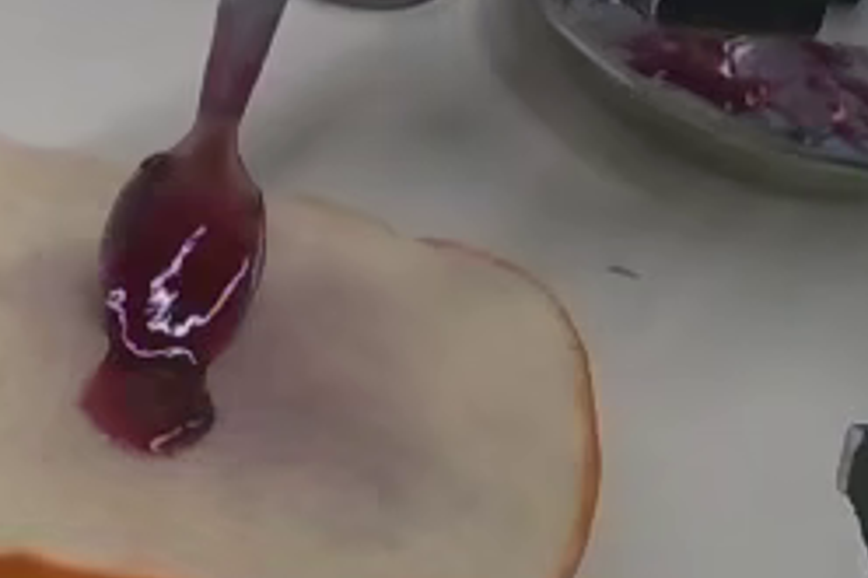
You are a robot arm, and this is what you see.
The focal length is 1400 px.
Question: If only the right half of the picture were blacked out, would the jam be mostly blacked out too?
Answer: No.

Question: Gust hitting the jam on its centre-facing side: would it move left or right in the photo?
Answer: Left.

